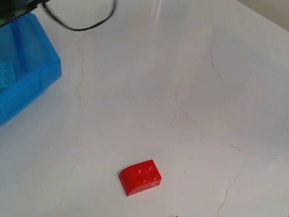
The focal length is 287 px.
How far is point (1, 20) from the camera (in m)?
0.260
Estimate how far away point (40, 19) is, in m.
0.556
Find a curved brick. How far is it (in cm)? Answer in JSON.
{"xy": [140, 178], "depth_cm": 36.8}
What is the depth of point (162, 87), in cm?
50.8
